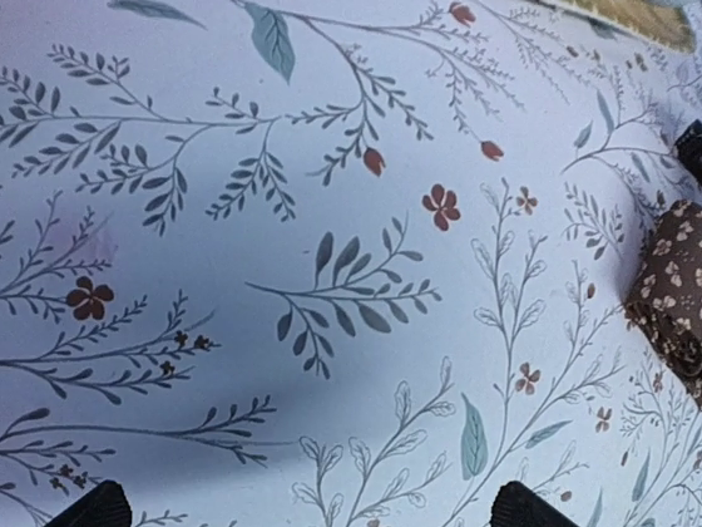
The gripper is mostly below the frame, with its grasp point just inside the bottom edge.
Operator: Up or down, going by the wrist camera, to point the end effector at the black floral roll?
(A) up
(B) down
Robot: A
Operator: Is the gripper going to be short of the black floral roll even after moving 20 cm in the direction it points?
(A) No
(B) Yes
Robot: A
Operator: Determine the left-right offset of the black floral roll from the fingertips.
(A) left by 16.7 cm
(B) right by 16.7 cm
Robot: B
